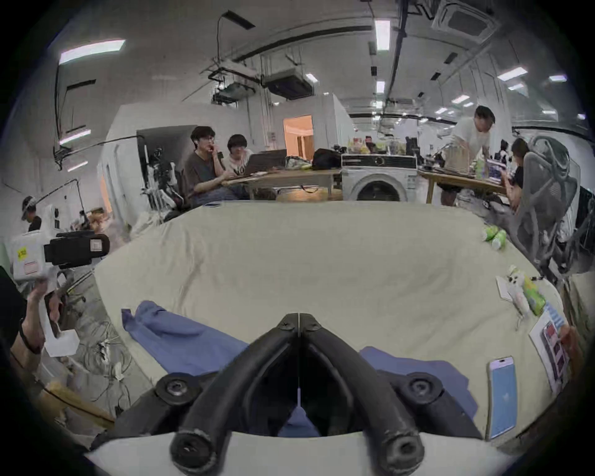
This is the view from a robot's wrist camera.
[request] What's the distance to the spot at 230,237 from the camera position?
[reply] 67.0 cm
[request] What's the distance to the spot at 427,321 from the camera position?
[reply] 24.3 cm
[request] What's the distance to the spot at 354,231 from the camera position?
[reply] 61.8 cm
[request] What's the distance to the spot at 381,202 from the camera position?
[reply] 96.2 cm
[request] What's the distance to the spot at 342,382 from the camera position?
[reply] 5.6 cm
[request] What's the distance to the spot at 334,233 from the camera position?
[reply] 61.8 cm
